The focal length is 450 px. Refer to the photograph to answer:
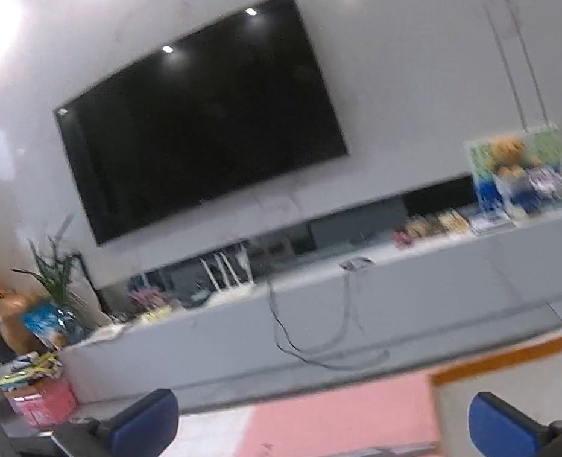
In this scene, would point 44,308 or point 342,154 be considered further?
point 44,308

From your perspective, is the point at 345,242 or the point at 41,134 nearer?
the point at 345,242

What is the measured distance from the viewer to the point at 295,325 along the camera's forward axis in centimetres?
159.6

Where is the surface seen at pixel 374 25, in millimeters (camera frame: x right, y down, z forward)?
(332, -779, 1567)

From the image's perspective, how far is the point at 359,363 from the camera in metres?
1.47

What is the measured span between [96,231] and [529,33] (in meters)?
1.97

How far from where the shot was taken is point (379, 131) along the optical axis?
1.65 meters

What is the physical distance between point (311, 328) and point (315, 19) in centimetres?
116.8

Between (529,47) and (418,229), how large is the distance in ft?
2.80

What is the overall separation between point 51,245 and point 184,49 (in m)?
1.20

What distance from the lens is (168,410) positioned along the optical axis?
0.377 ft

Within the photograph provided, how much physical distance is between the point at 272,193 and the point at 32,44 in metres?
1.53

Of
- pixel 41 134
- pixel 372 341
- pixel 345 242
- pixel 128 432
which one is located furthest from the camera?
pixel 41 134

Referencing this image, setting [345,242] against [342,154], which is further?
[345,242]

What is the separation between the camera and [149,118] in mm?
1753

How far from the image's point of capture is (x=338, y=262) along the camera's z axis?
1697 millimetres

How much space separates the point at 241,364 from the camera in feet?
5.52

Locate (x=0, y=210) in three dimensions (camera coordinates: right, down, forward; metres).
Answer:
(-1.568, -0.150, 2.180)

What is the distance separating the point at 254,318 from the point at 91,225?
0.89 m

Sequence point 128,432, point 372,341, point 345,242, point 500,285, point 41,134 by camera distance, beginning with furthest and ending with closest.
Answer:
1. point 41,134
2. point 345,242
3. point 372,341
4. point 500,285
5. point 128,432

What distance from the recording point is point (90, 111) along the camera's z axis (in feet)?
5.95

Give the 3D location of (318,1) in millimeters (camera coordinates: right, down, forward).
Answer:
(122, -885, 1597)

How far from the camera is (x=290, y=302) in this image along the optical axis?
62.34 inches
